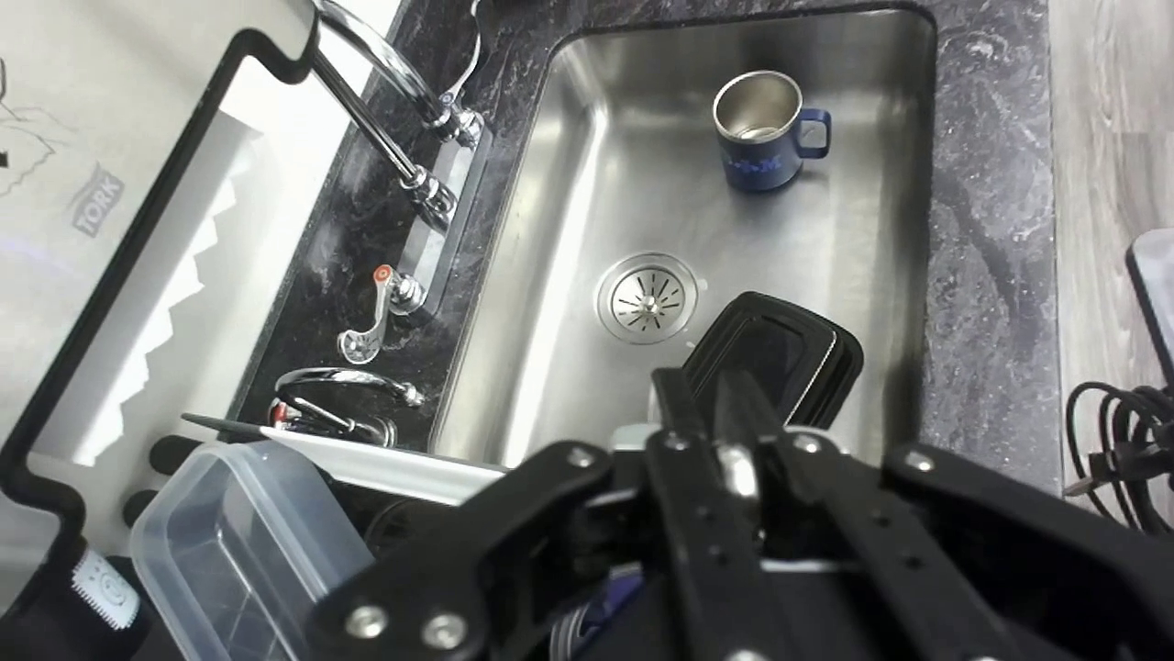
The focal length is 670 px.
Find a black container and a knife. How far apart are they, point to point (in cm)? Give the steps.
Black container: pixel (780, 350), depth ≈ 67.5 cm
Knife: pixel (739, 471), depth ≈ 12.9 cm
Gap across the image ≈ 16.5 cm
Depth gap = 67.5 − 12.9 = 54.6 cm
Straight-line distance = √(gap across the image² + depth gap²) = √(16.5² + 54.6²) = 57.0 cm
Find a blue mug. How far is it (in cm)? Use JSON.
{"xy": [761, 156], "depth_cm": 73.3}
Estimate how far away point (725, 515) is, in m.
0.097
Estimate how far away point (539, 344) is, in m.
0.789
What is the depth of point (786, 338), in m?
0.677
